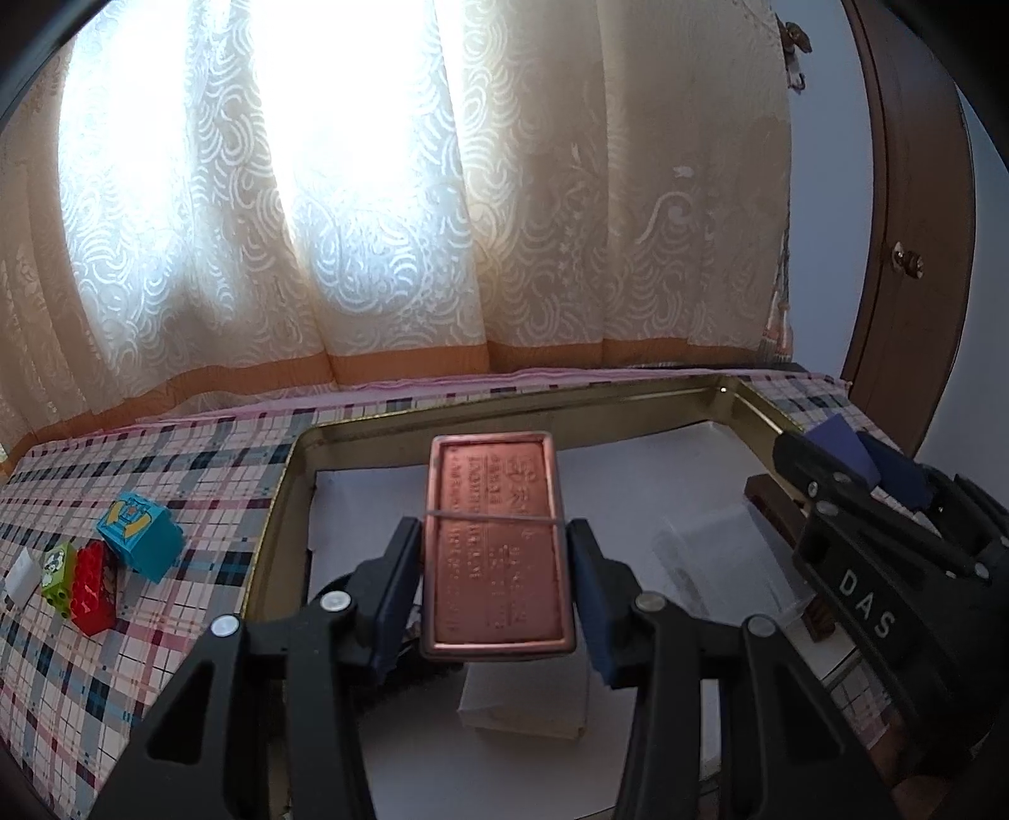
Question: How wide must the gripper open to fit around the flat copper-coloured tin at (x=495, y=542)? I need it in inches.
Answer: Approximately 1.6 inches.

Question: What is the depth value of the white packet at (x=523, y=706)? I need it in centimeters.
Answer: The camera is 9.8 centimeters from the white packet at (x=523, y=706).

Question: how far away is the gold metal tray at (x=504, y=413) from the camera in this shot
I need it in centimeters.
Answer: Estimated at 22.2 centimeters.

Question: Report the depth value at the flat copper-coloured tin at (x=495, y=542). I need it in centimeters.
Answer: Close to 10.6 centimeters.

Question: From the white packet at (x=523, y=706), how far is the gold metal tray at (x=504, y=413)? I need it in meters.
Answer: They're about 0.156 meters apart.

